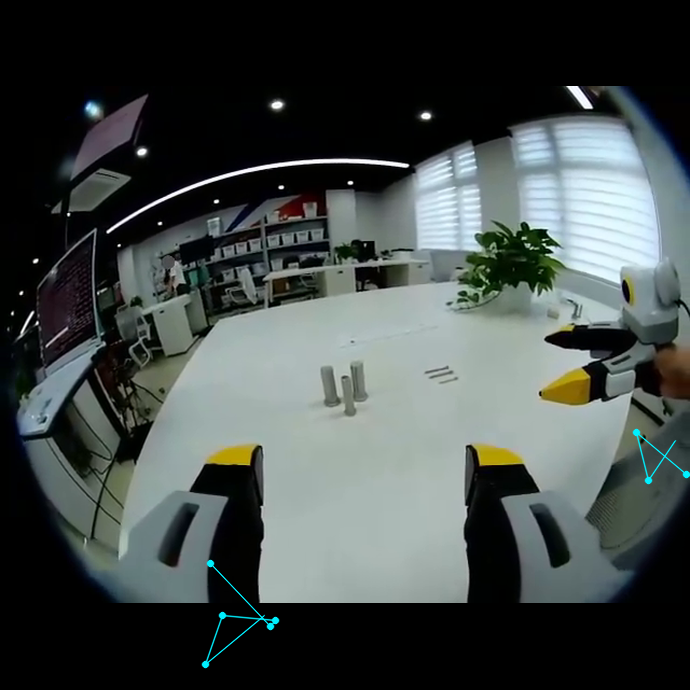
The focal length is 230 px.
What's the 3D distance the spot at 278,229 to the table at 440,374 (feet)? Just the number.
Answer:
18.2
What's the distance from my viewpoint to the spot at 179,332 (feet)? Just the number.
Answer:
8.5
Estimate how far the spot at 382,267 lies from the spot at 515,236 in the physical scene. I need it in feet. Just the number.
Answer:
11.6
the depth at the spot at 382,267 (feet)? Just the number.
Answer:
13.2
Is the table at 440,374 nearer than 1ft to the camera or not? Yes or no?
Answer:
No
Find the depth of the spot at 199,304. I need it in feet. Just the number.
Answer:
10.4
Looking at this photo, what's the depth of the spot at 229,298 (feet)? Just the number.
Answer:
13.0
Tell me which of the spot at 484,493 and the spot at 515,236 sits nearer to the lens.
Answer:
spot at 484,493
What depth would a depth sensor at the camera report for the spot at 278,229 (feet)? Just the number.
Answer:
15.4
